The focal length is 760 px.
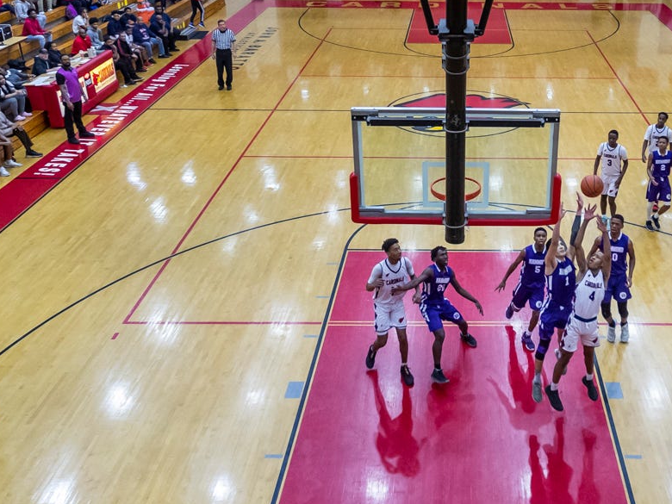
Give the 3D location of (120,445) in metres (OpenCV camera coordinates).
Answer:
(-1.79, 1.64, 7.18)

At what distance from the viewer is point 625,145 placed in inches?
500

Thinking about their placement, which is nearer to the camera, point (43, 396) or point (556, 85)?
point (43, 396)

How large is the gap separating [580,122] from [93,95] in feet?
32.1

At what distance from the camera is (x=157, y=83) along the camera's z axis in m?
17.7

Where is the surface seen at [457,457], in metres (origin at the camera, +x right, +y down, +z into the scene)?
(1.07, 1.74, 6.59)

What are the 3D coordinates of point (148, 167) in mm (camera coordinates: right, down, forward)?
(-2977, -1443, 13131)

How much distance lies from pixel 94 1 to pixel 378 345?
15999 mm

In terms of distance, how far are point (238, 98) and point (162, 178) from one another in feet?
14.1

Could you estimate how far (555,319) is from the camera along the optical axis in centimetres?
680

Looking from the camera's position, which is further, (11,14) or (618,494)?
(11,14)

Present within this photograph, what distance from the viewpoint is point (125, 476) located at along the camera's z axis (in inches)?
269

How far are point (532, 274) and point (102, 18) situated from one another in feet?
52.6

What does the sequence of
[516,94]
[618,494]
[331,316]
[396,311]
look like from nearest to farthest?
[618,494]
[396,311]
[331,316]
[516,94]

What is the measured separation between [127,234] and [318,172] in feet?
10.2

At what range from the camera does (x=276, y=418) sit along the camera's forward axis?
7.29 meters

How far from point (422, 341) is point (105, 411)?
308 cm

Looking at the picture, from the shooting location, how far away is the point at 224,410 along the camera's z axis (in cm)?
747

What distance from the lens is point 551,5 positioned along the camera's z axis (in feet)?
78.9

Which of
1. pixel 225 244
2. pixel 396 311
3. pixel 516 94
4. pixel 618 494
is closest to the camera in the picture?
pixel 618 494

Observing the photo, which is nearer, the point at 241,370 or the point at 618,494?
the point at 618,494

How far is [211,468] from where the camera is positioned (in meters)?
6.80

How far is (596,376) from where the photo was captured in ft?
23.5
